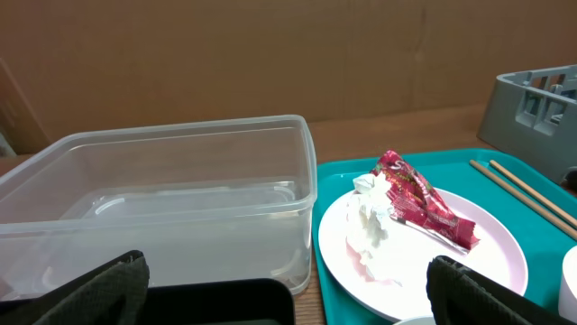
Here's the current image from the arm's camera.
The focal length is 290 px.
<question>Point <205, 213> or point <496, 37>: which one is farther away from the camera?</question>
<answer>Point <496, 37></answer>
<question>So how far away from us is point <319, 311> in this picture?</question>
<answer>Around 10.1 in</answer>
<question>What depth would a depth sensor at the camera report for point <486, 134>?</question>
<answer>Around 19.3 in</answer>
